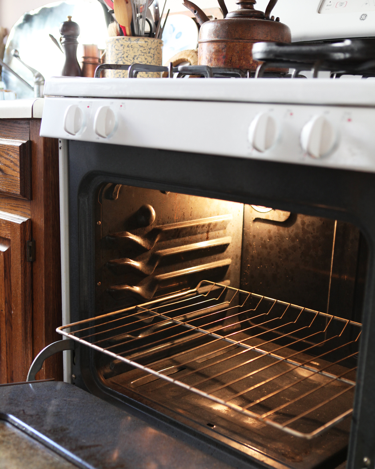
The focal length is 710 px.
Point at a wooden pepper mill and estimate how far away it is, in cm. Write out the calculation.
Location: (70, 48)
Edge pixels: (68, 16), (71, 76)
Apparent size = √((71 - 68)² + (76 - 16)²) = 60 px
Real size ≈ 19.0 cm
Distance = focal length × real size / apparent size = 710 × 19.0 / 60 = 224.8 cm
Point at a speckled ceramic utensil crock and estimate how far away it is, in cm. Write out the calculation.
Location: (133, 54)
Edge pixels: (105, 56), (161, 52)
Apparent size = √((161 - 105)² + (56 - 52)²) = 56 px
Real size ≈ 16.1 cm
Distance = focal length × real size / apparent size = 710 × 16.1 / 56 = 204.1 cm
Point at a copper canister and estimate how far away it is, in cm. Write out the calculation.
Location: (90, 59)
Edge pixels: (88, 76), (91, 44)
Apparent size = √((91 - 88)² + (76 - 44)²) = 32 px
Real size ≈ 10.5 cm
Distance = focal length × real size / apparent size = 710 × 10.5 / 32 = 233.0 cm
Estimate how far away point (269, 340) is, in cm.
209.5
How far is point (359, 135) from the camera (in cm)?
130.7
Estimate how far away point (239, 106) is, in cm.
142.0
